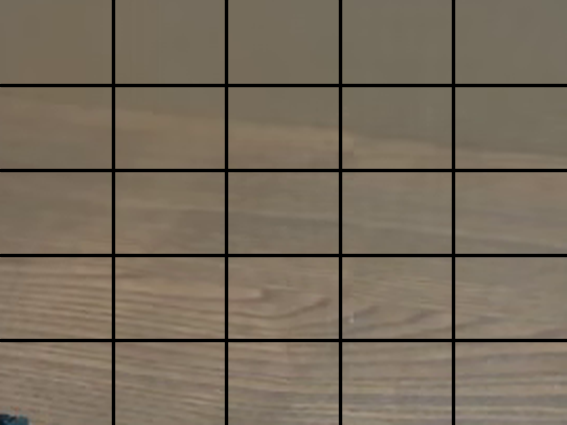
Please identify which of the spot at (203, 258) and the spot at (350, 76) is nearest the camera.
Going with the spot at (203, 258).

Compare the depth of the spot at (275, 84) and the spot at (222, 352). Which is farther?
The more distant is the spot at (275, 84).

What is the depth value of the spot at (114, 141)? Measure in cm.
It's 59.7cm away.

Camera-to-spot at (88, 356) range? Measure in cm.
36.2cm.

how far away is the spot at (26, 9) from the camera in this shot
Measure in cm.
I'd say 63.3cm.

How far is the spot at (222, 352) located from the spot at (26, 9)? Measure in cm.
roughly 42.0cm

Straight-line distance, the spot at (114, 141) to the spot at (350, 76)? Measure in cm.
Just about 21.1cm.

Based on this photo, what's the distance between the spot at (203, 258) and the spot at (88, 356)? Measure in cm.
Roughly 10.4cm.

